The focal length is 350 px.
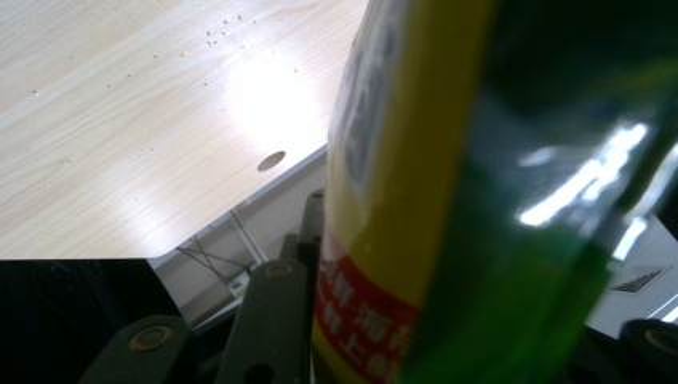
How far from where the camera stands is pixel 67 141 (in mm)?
251

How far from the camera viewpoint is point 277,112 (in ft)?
1.349

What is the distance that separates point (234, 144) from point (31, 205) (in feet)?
0.643

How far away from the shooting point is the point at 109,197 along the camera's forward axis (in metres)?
0.347

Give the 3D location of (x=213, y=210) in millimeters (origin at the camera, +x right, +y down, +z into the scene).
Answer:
(-206, 30, 573)

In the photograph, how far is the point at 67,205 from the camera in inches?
12.46

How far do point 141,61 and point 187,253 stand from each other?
4.960ft

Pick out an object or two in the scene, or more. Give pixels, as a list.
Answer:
- bag (446, 199)

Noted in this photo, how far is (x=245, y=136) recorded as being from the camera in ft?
1.361

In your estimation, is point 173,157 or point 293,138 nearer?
point 173,157

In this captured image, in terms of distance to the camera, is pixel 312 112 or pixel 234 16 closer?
pixel 234 16

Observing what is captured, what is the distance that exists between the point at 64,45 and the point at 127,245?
1.166 feet

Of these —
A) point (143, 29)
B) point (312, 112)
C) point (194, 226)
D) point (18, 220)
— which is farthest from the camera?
point (194, 226)

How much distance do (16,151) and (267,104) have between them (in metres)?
0.216

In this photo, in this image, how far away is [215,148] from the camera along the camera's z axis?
0.392 metres

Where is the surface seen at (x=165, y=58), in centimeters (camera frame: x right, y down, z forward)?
(-12.0, -9.2, 23.9)

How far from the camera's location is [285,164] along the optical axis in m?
0.600

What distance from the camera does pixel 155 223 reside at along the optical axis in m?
0.469
